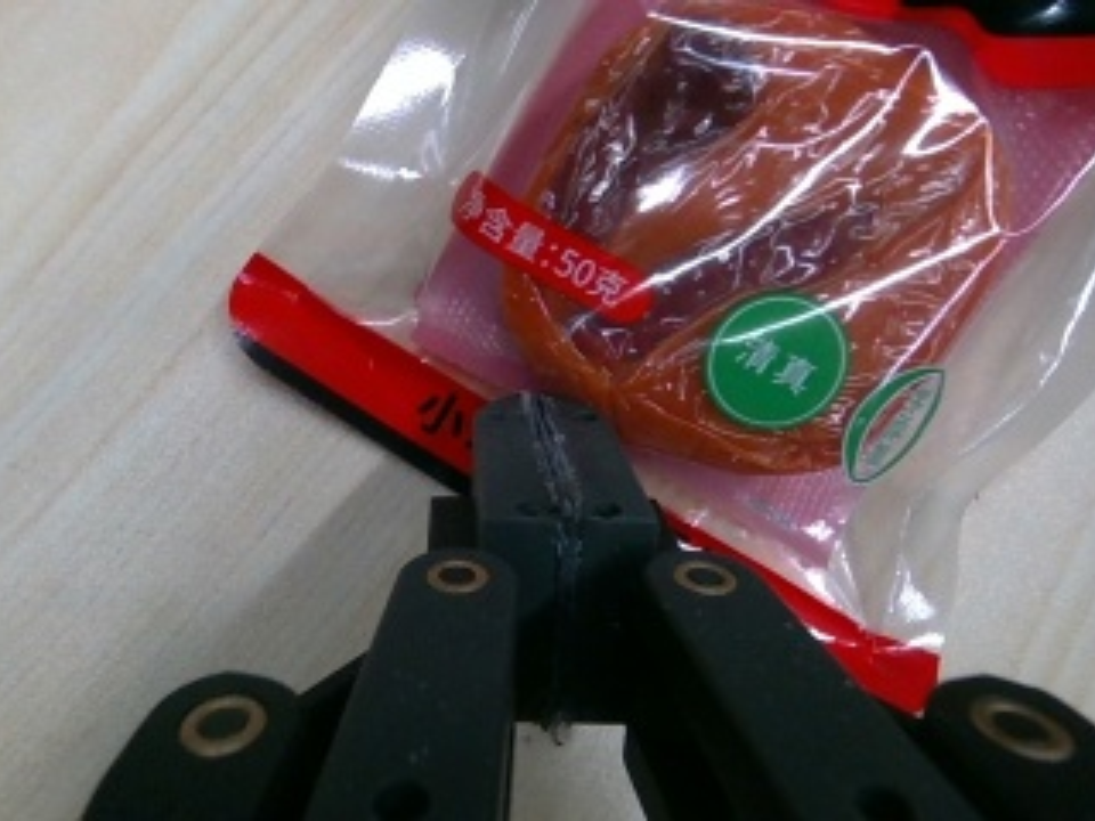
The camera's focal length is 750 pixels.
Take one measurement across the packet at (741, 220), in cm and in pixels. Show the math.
Physical size: about 13.6 cm
Endpoints: (394, 48), (1087, 391)
Size in the image = sqrt((1087 - 394)^2 + (391 - 48)^2) = 773 px
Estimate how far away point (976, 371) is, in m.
0.13
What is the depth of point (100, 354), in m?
0.12
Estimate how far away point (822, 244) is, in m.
0.10
